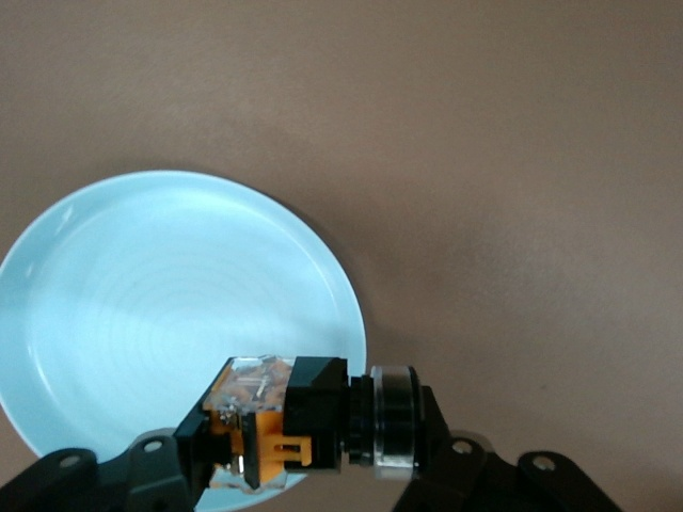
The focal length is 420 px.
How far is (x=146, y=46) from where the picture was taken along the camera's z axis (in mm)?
191

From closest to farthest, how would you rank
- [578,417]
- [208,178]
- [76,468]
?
1. [76,468]
2. [208,178]
3. [578,417]

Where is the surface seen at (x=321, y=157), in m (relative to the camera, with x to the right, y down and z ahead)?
(-0.012, -0.052, 0.207)

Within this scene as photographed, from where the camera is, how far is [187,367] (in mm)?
222

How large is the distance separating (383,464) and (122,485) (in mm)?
70

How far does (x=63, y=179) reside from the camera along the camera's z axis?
0.201 meters

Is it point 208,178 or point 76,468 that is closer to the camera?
point 76,468

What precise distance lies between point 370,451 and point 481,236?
139 mm

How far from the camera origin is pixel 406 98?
20.4 centimetres

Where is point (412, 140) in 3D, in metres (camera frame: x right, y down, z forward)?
(0.034, -0.061, 0.209)

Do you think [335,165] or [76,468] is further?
[335,165]

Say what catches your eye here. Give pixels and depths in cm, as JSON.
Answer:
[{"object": "blue plate", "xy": [160, 300], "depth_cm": 21.2}, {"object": "orange switch", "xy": [276, 422], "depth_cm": 11.8}]

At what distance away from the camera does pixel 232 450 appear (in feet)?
0.390

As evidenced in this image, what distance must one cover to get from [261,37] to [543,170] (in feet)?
0.514

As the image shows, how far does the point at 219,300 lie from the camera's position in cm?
21.4

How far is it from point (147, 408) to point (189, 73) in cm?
17.7

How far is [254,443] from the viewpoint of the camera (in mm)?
117

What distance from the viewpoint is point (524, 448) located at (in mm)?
253
